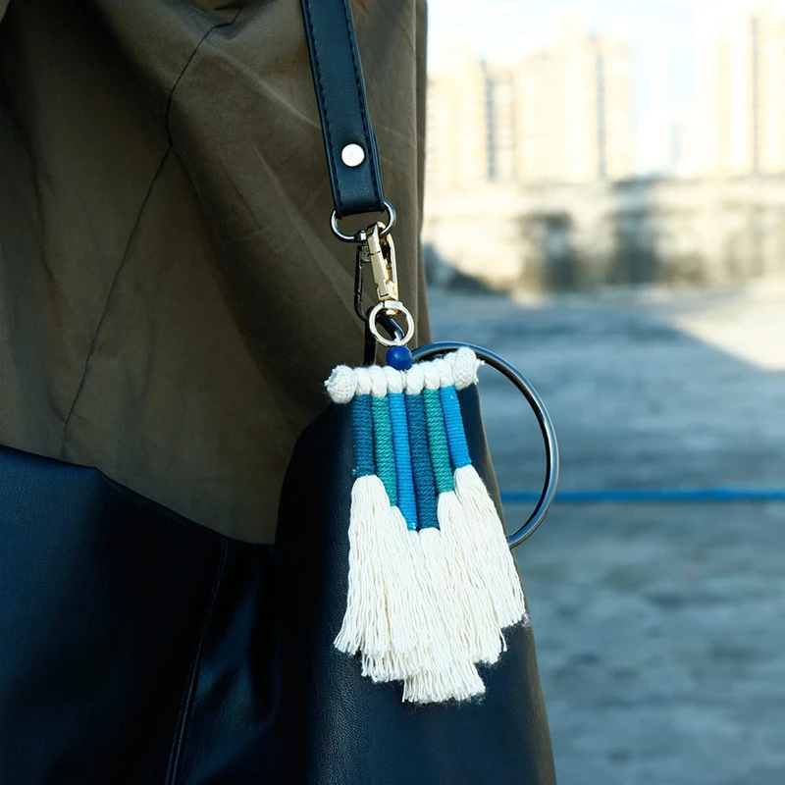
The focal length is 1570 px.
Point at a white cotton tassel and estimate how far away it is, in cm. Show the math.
Position in the image: (401, 581)
Edge pixels: (387, 369), (404, 675)
Size in pixels = √((404 - 387)² + (675 - 369)²) = 306 px
True size ≈ 10.4 cm
Distance from the camera = focal length · true size / size in pixels = 1570 · 10.4 / 306 = 53.4 cm
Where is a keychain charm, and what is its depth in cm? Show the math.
Position in the image: (423, 508)
Edge pixels: (392, 210), (443, 701)
Size in pixels = √((443 - 392)² + (701 - 210)²) = 494 px
True size ≈ 17.1 cm
Distance from the camera = focal length · true size / size in pixels = 1570 · 17.1 / 494 = 54.3 cm
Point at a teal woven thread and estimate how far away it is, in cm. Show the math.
Position in the image: (421, 463)
Edge pixels: (413, 395), (429, 527)
Size in pixels = √((429 - 413)² + (527 - 395)²) = 133 px
True size ≈ 4.6 cm
Distance from the camera = focal length · true size / size in pixels = 1570 · 4.6 / 133 = 54.3 cm
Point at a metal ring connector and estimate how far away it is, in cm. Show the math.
Position in the image: (357, 235)
Edge pixels: (333, 233), (396, 218)
Size in pixels = √((396 - 333)² + (233 - 218)²) = 65 px
True size ≈ 2.3 cm
Distance from the camera = focal length · true size / size in pixels = 1570 · 2.3 / 65 = 55.6 cm
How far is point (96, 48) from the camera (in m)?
0.57
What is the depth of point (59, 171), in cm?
56.8
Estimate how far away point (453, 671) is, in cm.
53.1
